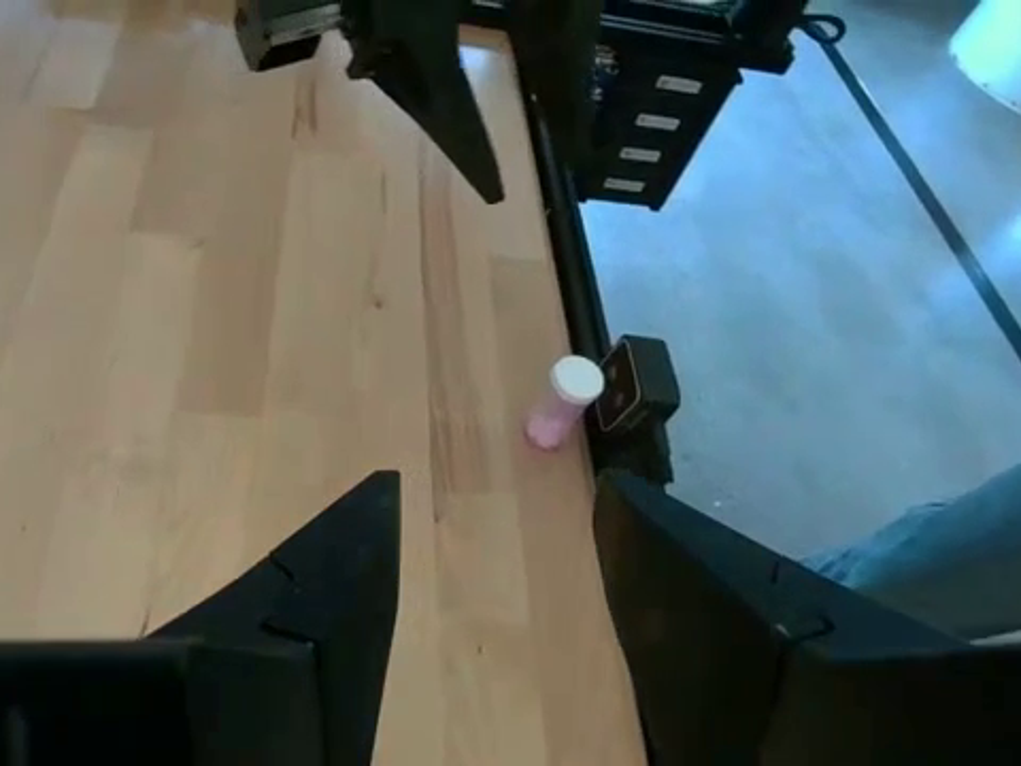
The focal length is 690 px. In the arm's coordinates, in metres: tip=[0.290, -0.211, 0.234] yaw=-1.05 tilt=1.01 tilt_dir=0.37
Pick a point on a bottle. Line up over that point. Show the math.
Bottle: at (558, 405)
Spot straight below the gripper: (329, 755)
Error right in the picture ≈ 0.101 m
Error up in the picture ≈ 0.162 m
Picture right, in the arm's axes = (cos(yaw), sin(yaw)) = (cos(-1.05), sin(-1.05)) = (0.498, -0.867)
Picture up, in the arm's axes = (-sin(yaw), cos(yaw)) = (0.867, 0.498)
Move = error right · picture right + error up · picture up = 0.101 · (0.498, -0.867) + 0.162 · (0.867, 0.498) = (0.191, -0.007) m
New position = tip + move = (0.290, -0.211) + (0.191, -0.007) = (0.481, -0.218) m
Length of the move = √(0.191² + (-0.007)²) = 0.191 m
Lined up before moving (within 0.02 m)? 0.191 ≥ 0.02, so no
